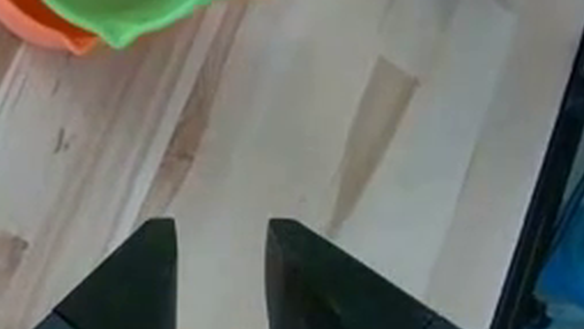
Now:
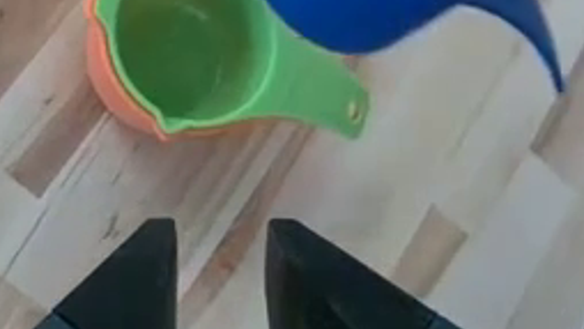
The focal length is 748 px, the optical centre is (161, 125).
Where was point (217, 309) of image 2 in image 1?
[182, 199]
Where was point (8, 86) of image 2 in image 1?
out of view
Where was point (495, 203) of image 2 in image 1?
[440, 43]
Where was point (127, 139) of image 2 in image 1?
[57, 51]
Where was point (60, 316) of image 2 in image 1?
on the gripper
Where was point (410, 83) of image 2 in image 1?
out of view
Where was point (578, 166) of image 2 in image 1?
out of view
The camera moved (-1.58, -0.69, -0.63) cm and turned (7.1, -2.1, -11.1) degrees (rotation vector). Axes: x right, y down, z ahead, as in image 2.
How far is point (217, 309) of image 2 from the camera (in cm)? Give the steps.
Same point in image 1: (182, 199)
Lens distortion: small
With the camera's turn undone = (182, 199) rotated by (-7.1, 2.1, 11.1) degrees = (186, 299)
Shift in x = 186 - 217 = -31 px
Pixels from centre = 186 - 161 = 25 px
Depth = (focal length * move right - pixels from centre * move ahead) / shift = (748 * (-1.58) - 25 * (-0.63)) / (-31) = (-1181.84 - (-15.75)) / (-31) = -1166.09 / (-31) = 37.6 cm
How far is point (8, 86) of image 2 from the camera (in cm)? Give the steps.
Same point in image 1: out of view, so can't triangulate
Depth ~ 36.2 cm
